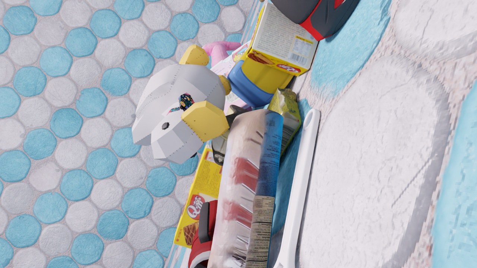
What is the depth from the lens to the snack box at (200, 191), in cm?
78.3
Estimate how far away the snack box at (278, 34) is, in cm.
58.8
